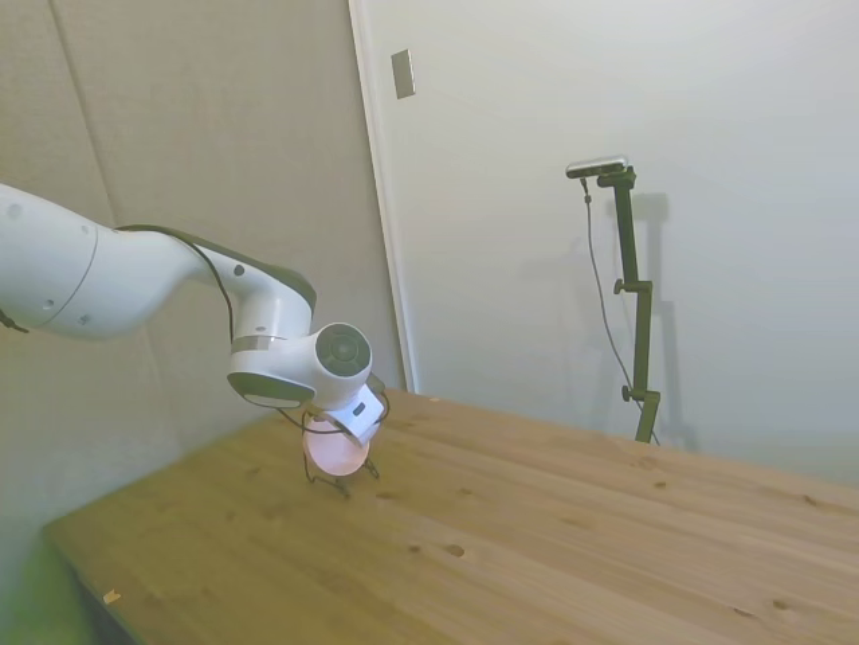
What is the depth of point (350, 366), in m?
0.637
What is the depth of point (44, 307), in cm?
44.4
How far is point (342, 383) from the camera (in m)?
0.646
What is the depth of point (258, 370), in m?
0.634
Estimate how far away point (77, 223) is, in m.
0.461
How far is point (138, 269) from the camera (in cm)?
49.8
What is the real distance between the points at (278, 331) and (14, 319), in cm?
26.7
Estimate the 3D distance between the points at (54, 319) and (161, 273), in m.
0.101
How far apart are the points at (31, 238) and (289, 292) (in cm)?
29.7
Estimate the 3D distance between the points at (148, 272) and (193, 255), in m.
0.074
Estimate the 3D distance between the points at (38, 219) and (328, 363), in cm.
31.0
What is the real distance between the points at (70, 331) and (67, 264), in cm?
6.7
